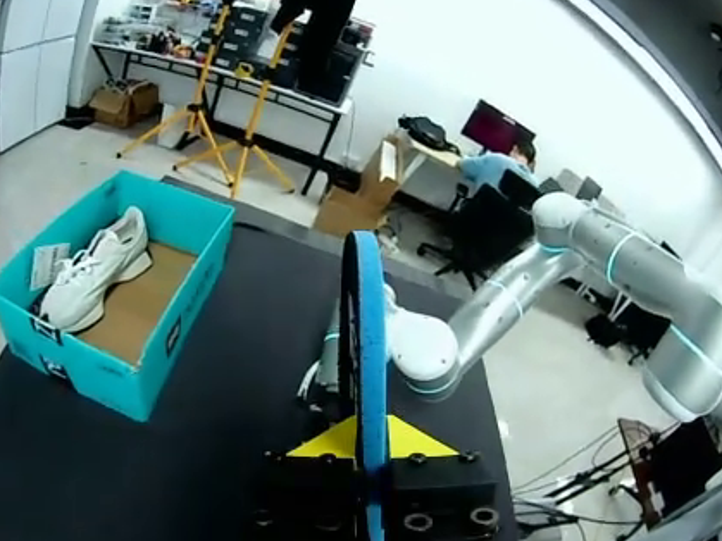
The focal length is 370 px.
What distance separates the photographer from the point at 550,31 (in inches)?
88.90

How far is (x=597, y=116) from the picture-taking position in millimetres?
2616

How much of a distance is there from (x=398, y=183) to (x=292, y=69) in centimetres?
114.6

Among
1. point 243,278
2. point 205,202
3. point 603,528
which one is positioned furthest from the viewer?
point 603,528

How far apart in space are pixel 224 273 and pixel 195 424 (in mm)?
361

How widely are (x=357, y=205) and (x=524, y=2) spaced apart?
2.231m

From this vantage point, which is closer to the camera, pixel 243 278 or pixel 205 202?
pixel 205 202

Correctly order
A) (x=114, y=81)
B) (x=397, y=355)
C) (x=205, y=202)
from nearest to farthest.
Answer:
(x=397, y=355), (x=205, y=202), (x=114, y=81)

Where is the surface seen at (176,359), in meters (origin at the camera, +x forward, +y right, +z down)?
(0.553, -0.316, 0.149)

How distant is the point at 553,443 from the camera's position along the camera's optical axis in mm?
1823

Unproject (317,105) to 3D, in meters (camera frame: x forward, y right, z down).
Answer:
(2.401, -0.313, -1.173)

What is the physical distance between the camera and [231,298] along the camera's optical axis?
0.711 metres

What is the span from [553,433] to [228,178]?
280.6cm

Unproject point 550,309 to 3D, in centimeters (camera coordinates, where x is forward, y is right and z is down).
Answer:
(315.3, 181.8, 36.6)

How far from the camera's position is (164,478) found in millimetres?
396

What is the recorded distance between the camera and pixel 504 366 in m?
2.214

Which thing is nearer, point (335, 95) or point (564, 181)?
point (335, 95)

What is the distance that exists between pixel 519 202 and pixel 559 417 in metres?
1.433

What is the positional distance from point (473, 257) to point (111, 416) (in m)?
2.281

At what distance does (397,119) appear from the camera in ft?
9.555

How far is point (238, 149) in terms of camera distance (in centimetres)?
295.9

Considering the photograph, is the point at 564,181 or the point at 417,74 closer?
the point at 417,74

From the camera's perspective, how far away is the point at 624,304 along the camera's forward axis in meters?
3.122
